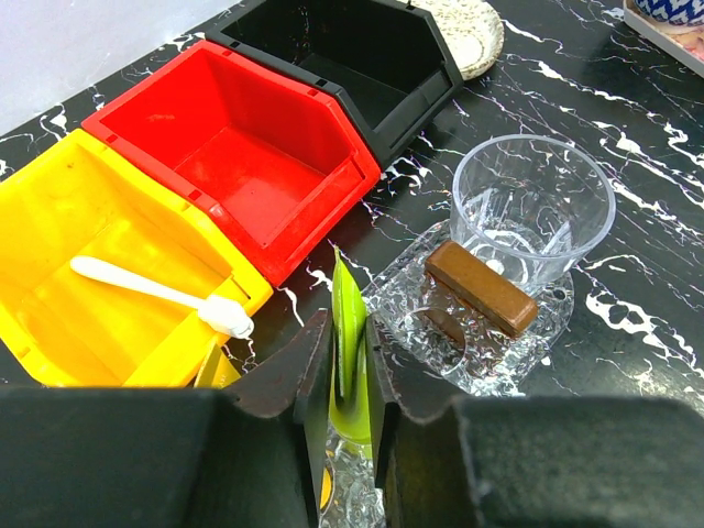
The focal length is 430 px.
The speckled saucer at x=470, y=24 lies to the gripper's right.
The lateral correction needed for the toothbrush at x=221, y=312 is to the left.
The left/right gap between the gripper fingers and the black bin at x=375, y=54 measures 2.0 centimetres to the right.
